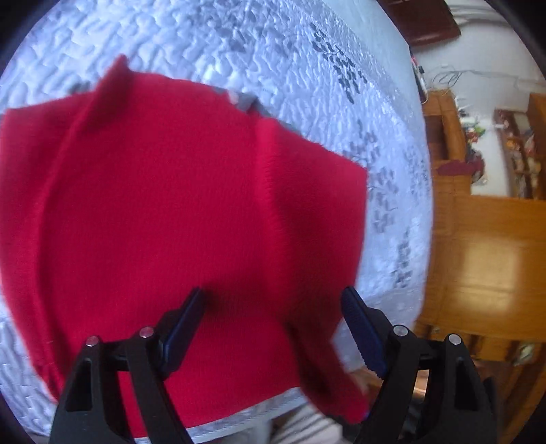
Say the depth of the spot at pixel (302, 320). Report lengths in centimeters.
Roughly 18.1 cm from the viewpoint.
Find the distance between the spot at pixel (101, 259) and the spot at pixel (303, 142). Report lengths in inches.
approx 7.4 in
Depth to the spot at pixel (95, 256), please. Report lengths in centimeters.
I'd estimate 8.4 cm.
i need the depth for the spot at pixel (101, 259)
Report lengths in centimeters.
Maybe 8.6 cm.
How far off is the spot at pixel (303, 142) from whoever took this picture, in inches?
Estimated at 7.3 in.
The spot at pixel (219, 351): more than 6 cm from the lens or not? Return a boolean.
true
